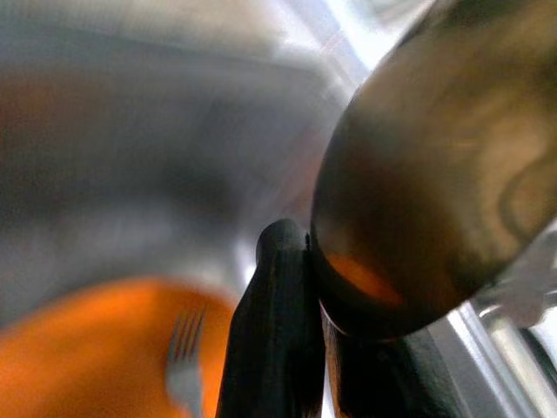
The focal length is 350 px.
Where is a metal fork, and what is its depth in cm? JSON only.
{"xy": [183, 367], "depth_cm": 22.1}
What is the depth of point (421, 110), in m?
0.065
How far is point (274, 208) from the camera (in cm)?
32.5
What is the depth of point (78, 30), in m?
0.148
